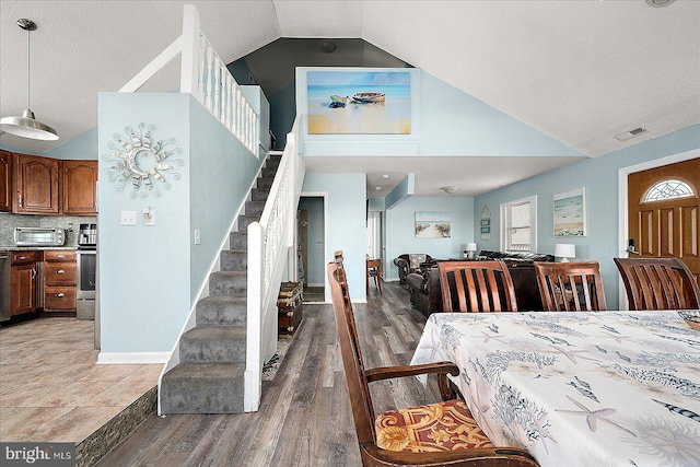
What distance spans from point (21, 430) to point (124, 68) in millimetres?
3902

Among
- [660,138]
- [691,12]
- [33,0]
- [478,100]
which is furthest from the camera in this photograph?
[478,100]

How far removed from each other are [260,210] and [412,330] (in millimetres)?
2477

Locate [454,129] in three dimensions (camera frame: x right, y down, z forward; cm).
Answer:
(150, -150, 436)

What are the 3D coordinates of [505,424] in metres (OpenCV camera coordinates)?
(0.43, 0.53, 0.84)

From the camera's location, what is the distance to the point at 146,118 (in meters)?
2.47

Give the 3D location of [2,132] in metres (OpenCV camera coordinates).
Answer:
(-4.26, -1.23, 3.71)

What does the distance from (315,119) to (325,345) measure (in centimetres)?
310

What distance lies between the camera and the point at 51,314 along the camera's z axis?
404cm

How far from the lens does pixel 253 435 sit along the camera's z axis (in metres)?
1.79

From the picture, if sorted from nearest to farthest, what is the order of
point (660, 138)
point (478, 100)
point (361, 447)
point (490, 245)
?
1. point (361, 447)
2. point (660, 138)
3. point (478, 100)
4. point (490, 245)

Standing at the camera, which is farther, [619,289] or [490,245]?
[490,245]

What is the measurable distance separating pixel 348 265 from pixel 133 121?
148 inches

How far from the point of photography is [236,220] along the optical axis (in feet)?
11.7

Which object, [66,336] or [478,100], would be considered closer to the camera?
[66,336]

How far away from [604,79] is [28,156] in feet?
22.5

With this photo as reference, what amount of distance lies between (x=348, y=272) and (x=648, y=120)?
4.36 metres

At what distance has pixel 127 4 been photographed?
318 cm

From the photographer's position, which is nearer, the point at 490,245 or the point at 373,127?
the point at 373,127

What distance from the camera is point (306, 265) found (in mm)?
7602

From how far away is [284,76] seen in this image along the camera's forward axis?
270 inches

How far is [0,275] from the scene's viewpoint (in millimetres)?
3613

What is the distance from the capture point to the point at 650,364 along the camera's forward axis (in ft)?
3.09
